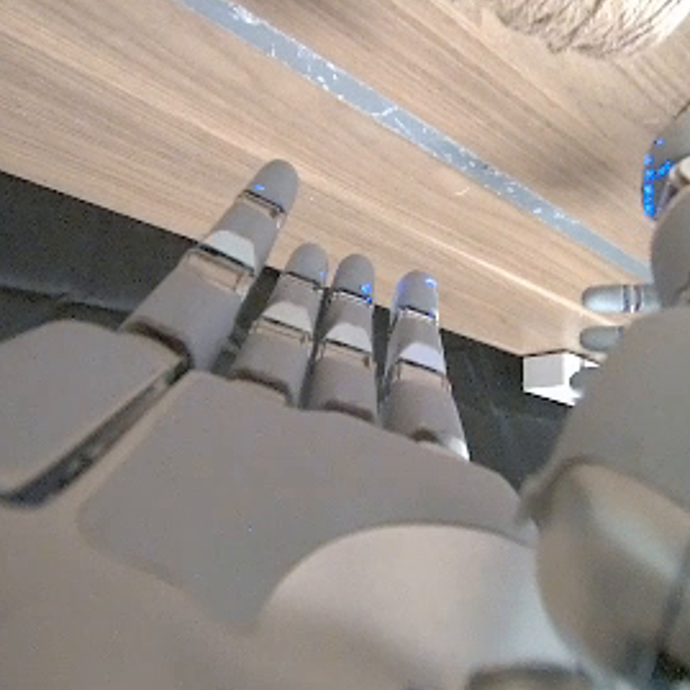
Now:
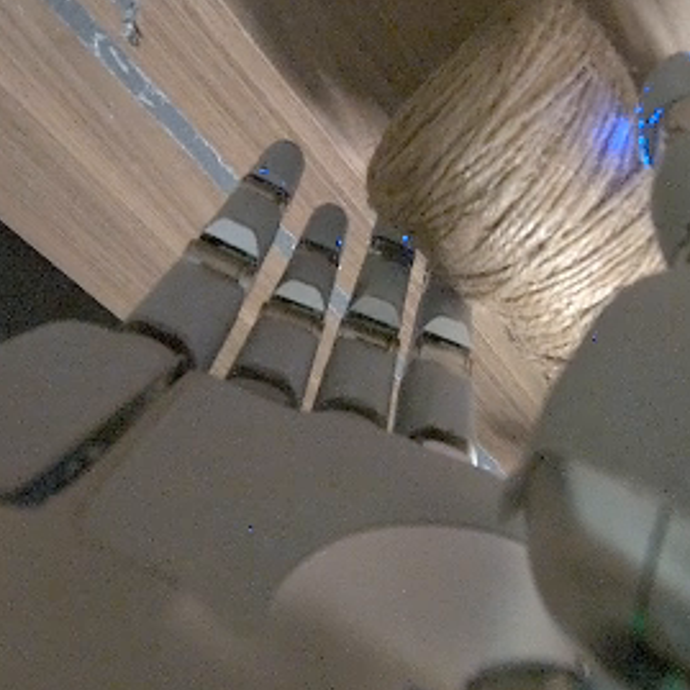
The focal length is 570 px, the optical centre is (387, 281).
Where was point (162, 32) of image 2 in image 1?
out of view
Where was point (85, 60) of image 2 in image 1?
out of view
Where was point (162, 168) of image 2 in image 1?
[147, 26]
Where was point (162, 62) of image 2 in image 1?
out of view
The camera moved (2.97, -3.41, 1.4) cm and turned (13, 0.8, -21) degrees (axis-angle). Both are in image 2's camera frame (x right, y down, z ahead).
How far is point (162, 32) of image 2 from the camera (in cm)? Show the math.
Same point in image 1: out of view, so can't triangulate
Depth: about 22.2 cm
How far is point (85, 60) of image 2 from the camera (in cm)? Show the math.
Same point in image 1: out of view, so can't triangulate
Depth: about 25.3 cm
